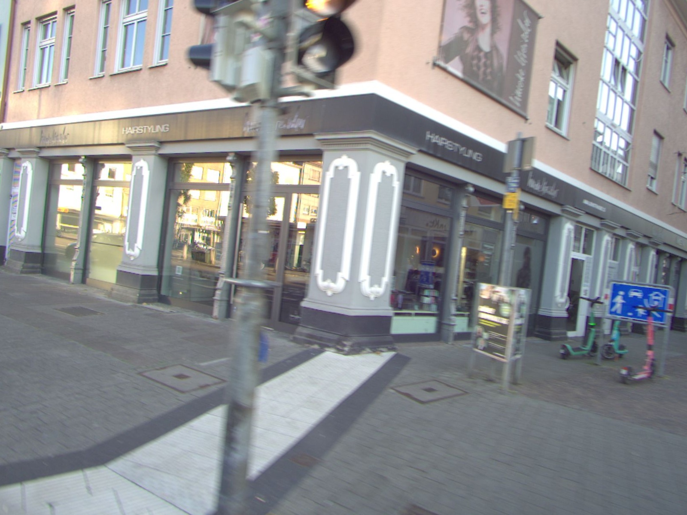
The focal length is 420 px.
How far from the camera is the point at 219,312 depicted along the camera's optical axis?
792 cm

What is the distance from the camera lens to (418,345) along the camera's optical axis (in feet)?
24.2

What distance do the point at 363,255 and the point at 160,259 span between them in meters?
5.07

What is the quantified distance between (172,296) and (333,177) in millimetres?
5066

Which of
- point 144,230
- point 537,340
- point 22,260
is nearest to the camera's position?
point 144,230

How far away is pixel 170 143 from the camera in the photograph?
872 cm

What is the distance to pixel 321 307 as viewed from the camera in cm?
654

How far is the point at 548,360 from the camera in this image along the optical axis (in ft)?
24.2

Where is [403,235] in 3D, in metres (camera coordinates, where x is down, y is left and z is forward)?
(-0.58, -1.65, 11.65)

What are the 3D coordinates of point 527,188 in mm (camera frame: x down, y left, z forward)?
(-1425, -3981, 9054)

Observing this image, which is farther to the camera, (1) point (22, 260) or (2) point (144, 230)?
(1) point (22, 260)

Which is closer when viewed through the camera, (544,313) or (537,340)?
(537,340)

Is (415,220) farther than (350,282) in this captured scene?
Yes

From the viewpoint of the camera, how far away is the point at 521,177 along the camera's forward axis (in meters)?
5.54

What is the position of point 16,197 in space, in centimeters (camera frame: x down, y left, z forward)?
(-160, 909, 1217)

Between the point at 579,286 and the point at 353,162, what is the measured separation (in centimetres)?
1005

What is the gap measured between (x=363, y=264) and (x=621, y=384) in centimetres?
425

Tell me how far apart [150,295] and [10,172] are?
23.9ft

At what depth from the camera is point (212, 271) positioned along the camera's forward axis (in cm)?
1072

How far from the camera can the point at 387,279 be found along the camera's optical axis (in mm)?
6688

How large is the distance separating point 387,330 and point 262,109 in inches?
198

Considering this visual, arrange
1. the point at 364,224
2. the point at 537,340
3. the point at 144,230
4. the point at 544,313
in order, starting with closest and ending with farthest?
the point at 364,224
the point at 144,230
the point at 537,340
the point at 544,313

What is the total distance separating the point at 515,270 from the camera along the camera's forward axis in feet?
31.8
